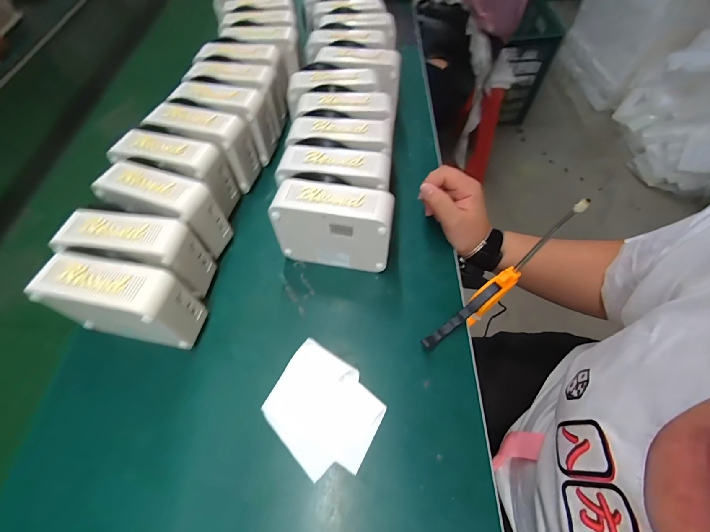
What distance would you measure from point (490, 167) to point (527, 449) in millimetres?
1308

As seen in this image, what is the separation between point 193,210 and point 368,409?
27.1 cm

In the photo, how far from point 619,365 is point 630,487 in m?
0.082

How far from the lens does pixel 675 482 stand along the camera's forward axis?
3.29 inches

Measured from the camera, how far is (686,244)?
24.3cm

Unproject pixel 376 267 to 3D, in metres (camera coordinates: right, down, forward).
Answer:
(0.025, 0.001, 0.384)

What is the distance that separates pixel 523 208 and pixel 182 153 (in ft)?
4.666

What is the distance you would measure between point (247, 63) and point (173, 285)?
1.168 feet

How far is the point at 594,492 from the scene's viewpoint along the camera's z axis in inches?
9.68

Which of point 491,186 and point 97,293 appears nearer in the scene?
point 97,293

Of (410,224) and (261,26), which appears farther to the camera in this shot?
(261,26)

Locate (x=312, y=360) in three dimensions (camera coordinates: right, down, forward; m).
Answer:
(-0.043, 0.098, 0.335)

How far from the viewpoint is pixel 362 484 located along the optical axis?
289mm

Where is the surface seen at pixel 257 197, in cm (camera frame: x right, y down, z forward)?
(-14.0, -9.9, 47.0)

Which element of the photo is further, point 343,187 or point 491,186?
point 491,186

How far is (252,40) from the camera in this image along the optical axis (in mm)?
502

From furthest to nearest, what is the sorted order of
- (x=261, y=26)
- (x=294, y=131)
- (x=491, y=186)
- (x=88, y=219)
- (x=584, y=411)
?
1. (x=491, y=186)
2. (x=261, y=26)
3. (x=294, y=131)
4. (x=88, y=219)
5. (x=584, y=411)

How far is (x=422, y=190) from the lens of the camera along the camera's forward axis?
0.386 meters

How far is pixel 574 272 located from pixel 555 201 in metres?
1.170

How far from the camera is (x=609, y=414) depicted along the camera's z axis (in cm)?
24.4

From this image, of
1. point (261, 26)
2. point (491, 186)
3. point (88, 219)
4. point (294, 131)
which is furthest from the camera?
point (491, 186)

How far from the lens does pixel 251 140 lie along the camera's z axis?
1.443 ft

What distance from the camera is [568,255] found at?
39.9cm
